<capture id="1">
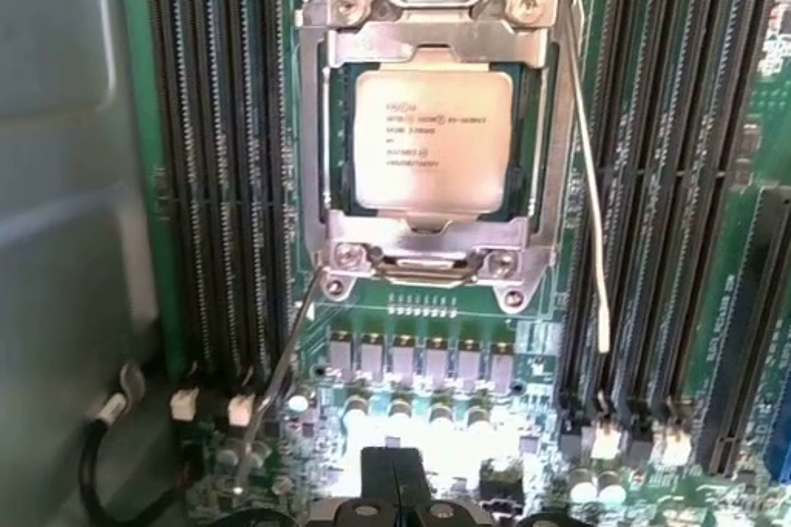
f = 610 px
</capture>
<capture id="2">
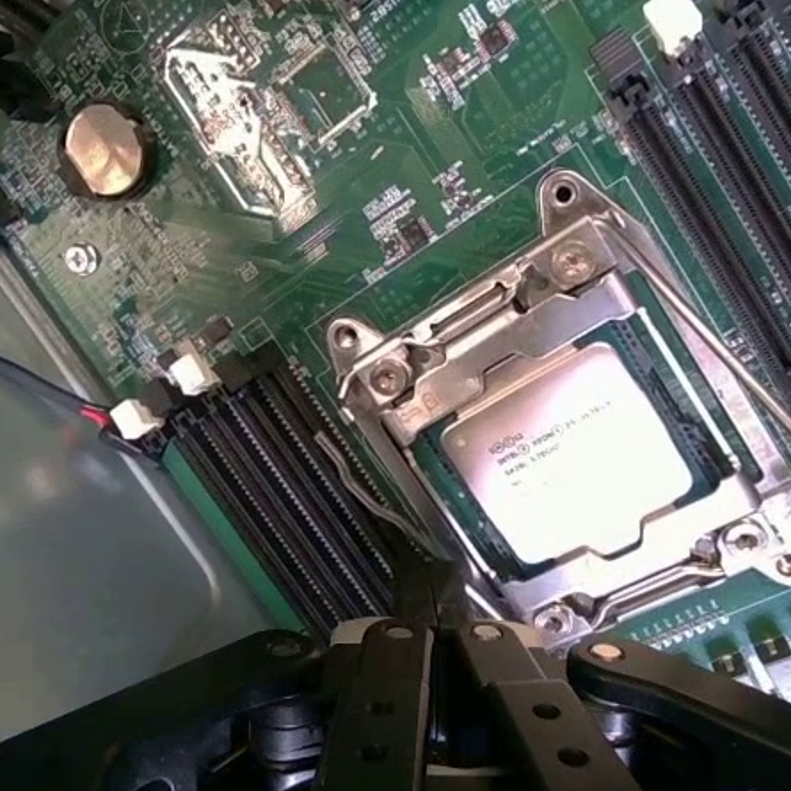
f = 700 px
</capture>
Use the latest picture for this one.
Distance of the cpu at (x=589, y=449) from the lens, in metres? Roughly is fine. It's about 0.15 metres away.
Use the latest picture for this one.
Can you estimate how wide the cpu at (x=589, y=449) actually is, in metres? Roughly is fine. roughly 0.04 metres
